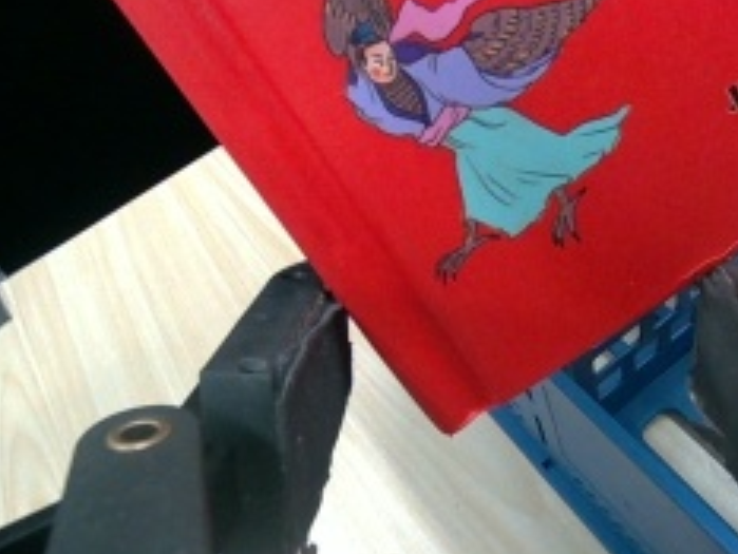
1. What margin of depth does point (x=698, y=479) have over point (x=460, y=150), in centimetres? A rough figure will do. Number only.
15
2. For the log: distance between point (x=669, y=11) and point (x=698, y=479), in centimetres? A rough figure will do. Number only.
20
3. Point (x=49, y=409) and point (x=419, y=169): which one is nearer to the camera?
point (x=419, y=169)
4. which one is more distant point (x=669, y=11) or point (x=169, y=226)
point (x=169, y=226)
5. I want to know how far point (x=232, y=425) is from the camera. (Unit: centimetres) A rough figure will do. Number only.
7
